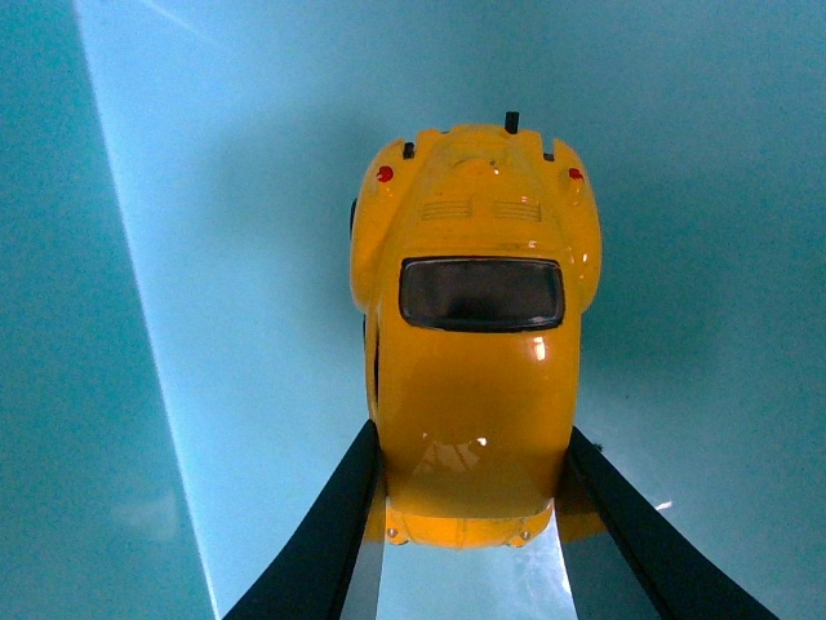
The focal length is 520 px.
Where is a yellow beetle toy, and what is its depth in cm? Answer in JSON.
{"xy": [476, 324], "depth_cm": 8.1}
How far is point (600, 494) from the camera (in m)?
0.08
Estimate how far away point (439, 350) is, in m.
0.08
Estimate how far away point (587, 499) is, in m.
0.08
